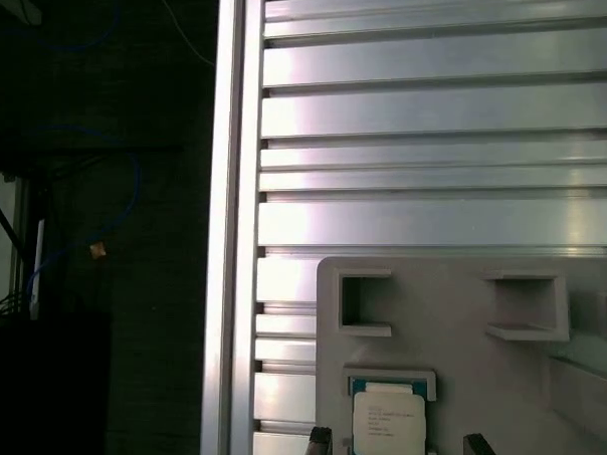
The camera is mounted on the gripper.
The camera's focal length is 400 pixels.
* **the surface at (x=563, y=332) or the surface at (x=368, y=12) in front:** surface at (x=563, y=332)
